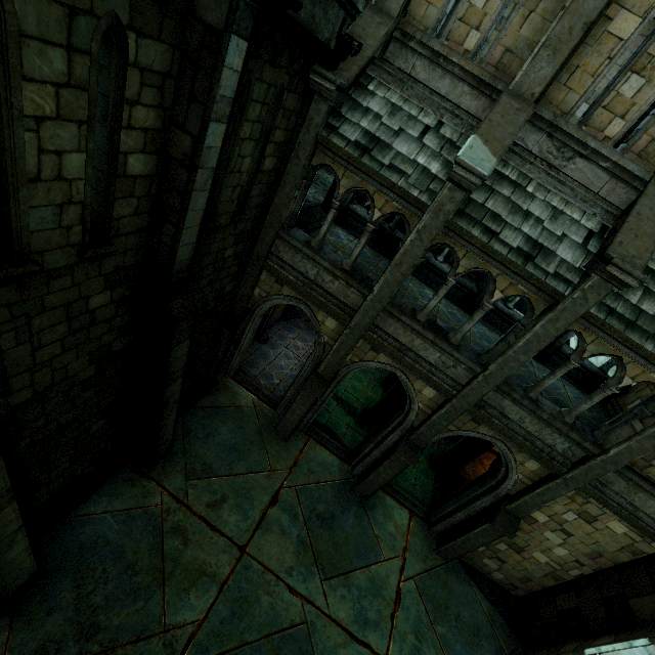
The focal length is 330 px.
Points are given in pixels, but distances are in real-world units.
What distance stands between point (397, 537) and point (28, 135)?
12.1 m

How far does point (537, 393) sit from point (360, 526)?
6.39m

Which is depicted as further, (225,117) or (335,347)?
(335,347)

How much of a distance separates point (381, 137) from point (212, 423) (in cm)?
899

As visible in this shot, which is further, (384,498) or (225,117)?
(384,498)

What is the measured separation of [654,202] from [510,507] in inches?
310

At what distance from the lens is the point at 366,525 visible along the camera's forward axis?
10.1 m

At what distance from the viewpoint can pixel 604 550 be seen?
28.1 feet

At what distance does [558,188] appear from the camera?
262 inches

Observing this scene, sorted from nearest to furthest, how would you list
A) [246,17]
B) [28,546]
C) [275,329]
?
[246,17] < [28,546] < [275,329]

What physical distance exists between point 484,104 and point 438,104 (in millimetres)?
912

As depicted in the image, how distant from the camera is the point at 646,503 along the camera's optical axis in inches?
306

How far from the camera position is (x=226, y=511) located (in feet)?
28.1

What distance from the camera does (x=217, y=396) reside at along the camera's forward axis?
10.9 m

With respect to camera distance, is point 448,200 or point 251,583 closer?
point 448,200

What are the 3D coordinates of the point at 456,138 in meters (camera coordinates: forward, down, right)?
(6.82, -3.93, 2.69)

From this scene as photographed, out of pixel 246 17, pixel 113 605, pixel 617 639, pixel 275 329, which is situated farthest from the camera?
pixel 275 329

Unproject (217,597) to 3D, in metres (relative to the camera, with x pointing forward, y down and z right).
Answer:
(7.25, 5.97, -2.44)

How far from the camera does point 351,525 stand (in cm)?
985

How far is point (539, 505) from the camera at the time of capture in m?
8.59

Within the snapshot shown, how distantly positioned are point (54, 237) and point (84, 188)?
67 cm

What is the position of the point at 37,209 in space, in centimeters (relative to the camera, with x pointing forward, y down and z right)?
(343, -124, -304)

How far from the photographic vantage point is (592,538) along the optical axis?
28.1ft
